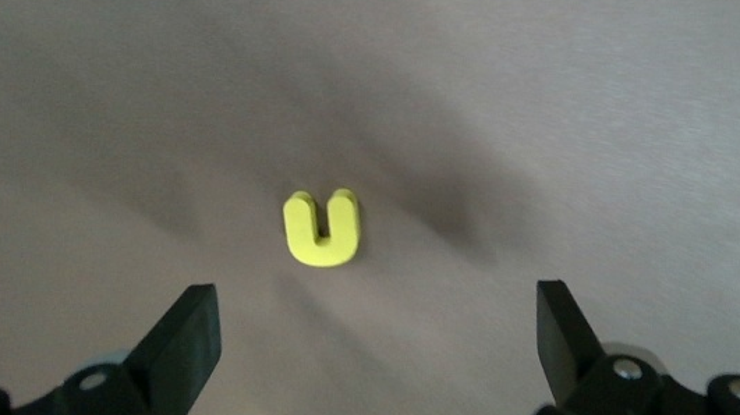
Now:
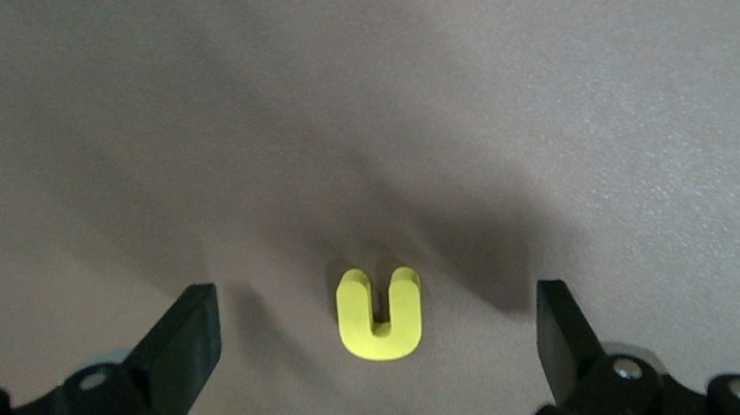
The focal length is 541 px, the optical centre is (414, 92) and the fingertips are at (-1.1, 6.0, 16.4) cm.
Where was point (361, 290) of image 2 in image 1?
[305, 207]
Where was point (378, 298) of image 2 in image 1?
[320, 213]
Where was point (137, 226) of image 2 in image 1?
[120, 158]
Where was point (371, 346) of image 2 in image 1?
[314, 253]
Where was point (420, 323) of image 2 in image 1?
[356, 234]
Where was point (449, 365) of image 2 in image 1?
[384, 271]
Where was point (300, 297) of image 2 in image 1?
[255, 211]
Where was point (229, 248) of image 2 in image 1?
[200, 174]
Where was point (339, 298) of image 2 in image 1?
[286, 213]
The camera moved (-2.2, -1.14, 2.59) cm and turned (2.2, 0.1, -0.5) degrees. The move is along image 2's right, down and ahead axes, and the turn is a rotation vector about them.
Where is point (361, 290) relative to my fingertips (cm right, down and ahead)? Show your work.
Same point in image 1: (305, 207)
Lens distortion: small
Corrected for the turn = (305, 207) rotated by (-2.2, -0.1, 0.5) degrees = (302, 228)
Parallax in y = 228 - 290 = -62 px
Pixels from centre = 228 - 92 = 136 px
Depth = (focal length × move down - pixels from centre × move ahead) / parallax = (541 × (-1.14) - 136 × 2.59) / (-62) = (-616.74 - 352.24) / (-62) = -968.98 / (-62) = 15.6 cm
Right of the camera = (x - centre x) × depth / focal length = (361 - 414) × 15.6 / 541 = -1.5 cm
Down from the camera = (y - centre y) × depth / focal length = (290 - 92) × 15.6 / 541 = 5.7 cm
From the fingertips = (right, down, depth) - fingertips = (-1.5, 5.7, 15.6) - (-1.1, 6.0, 16.4) = (-0.4, -0.3, -0.8) cm
Between the fingers? yes
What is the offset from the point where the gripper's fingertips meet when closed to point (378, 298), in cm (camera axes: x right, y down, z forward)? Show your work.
Same point in image 1: (320, 213)
Lens distortion: small
Corrected for the turn = (320, 213) rotated by (-2.2, -0.1, 0.5) degrees = (317, 234)
Parallax in y = 234 - 298 = -64 px
Pixels from centre = 234 - 92 = 142 px
Depth = (focal length × move down - pixels from centre × move ahead) / parallax = (541 × (-1.14) - 142 × 2.59) / (-64) = (-616.74 - 367.78) / (-64) = -984.52 / (-64) = 15.4 cm
Right of the camera = (x - centre x) × depth / focal length = (378 - 414) × 15.4 / 541 = -1.0 cm
Down from the camera = (y - centre y) × depth / focal length = (298 - 92) × 15.4 / 541 = 5.9 cm
From the fingertips = (right, down, depth) - fingertips = (-1.0, 5.9, 15.4) - (-1.1, 6.0, 16.4) = (0.1, -0.1, -1.0) cm
Between the fingers? yes
